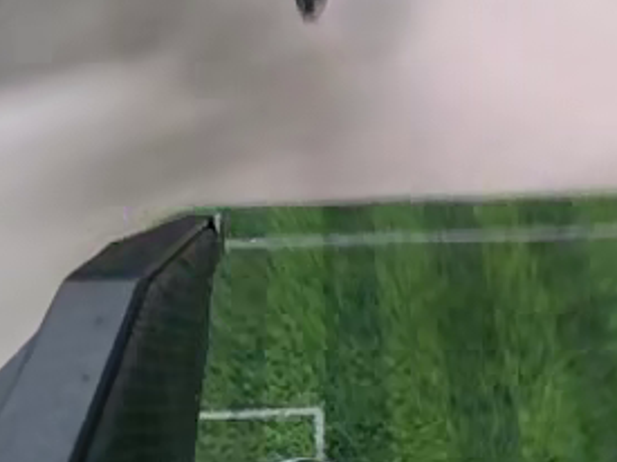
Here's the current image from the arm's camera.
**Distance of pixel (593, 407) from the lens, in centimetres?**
18

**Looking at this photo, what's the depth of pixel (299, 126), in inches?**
10

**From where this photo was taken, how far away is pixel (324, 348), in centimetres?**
19

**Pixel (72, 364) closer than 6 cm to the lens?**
No

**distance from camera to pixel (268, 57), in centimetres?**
28

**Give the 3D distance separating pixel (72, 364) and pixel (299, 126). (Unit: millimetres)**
189

